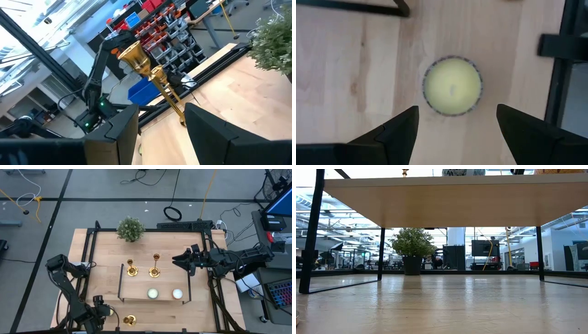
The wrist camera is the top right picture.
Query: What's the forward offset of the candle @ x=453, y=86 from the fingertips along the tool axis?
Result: 40 mm.
